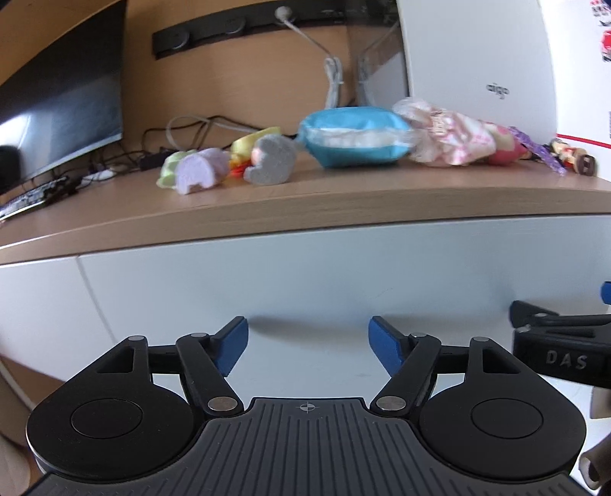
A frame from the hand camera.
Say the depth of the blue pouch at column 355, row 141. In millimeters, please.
About 163mm from the camera.

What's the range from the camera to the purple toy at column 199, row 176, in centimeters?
That's 16.3cm.

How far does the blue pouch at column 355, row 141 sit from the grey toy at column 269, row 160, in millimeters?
roughly 54mm

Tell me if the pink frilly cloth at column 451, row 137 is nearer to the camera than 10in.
yes

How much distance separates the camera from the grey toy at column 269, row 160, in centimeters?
That's 15.1cm.

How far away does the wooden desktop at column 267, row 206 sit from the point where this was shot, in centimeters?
About 13.7cm.

